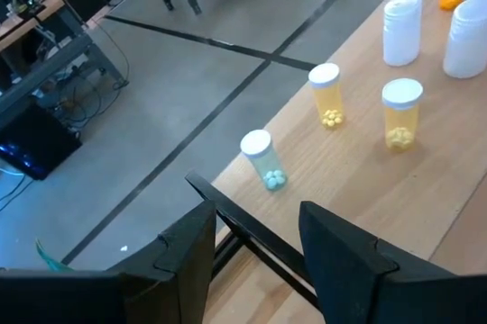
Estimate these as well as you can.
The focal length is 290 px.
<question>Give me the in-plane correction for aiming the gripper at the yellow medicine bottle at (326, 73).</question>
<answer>The move is 6.8cm right and 4.3cm up.</answer>
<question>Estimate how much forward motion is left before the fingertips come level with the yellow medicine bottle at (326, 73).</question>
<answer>Around 17.2cm to go.</answer>
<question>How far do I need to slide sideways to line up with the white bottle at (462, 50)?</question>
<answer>Something like 18.7cm right.</answer>
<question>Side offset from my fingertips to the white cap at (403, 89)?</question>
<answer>Something like 11.3cm right.</answer>
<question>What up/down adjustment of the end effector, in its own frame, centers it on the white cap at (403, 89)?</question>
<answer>Shift 3.4cm up.</answer>
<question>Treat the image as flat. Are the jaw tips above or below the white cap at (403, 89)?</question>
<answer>In the image, the jaw tips are below the white cap at (403, 89).</answer>
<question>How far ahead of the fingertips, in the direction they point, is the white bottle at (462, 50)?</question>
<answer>I'd say 17.6cm.</answer>
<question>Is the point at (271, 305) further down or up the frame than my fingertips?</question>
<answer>In the frame, the point at (271, 305) appears further down.</answer>
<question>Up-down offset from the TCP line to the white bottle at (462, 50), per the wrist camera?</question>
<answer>6.3cm up in the wrist view.</answer>
